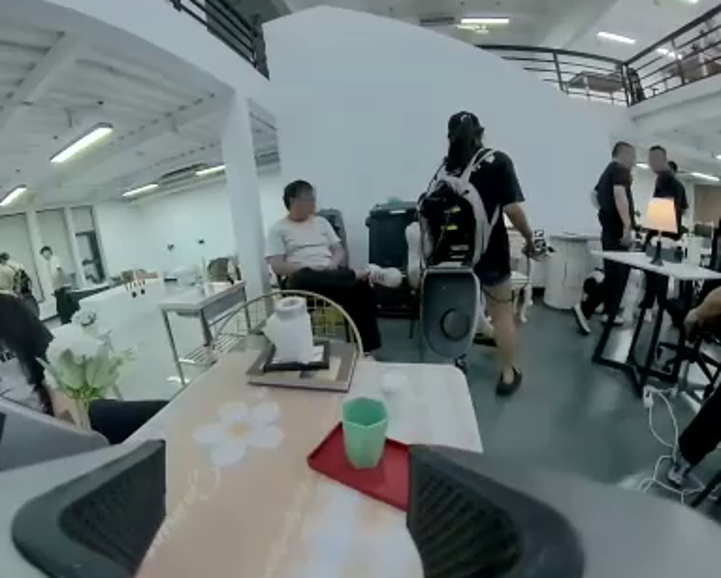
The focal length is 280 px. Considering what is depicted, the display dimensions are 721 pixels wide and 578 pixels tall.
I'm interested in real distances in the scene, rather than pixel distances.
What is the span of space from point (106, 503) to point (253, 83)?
3580 millimetres

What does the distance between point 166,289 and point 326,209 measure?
3298mm

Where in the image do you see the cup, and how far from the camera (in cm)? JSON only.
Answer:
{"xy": [364, 428], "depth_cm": 35.4}

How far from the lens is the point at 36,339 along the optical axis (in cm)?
44.1

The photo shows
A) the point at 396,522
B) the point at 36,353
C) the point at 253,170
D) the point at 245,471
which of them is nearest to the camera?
the point at 396,522

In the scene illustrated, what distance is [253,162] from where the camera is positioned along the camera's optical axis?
248.6cm

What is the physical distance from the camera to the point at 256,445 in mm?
416

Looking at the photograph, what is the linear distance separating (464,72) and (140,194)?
17.663 feet

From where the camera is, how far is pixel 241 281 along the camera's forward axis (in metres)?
2.416

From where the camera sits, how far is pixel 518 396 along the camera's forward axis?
1539 millimetres

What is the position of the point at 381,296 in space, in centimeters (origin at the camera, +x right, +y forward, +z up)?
(19.5, 269.4, -7.0)

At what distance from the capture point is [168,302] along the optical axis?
1.837 m

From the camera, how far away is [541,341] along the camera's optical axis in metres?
2.142

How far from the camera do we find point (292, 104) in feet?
9.737

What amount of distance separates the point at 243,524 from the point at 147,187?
5466 mm

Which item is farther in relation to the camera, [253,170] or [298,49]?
[298,49]

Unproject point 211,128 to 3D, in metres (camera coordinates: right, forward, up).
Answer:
(-1.857, 3.139, 2.187)
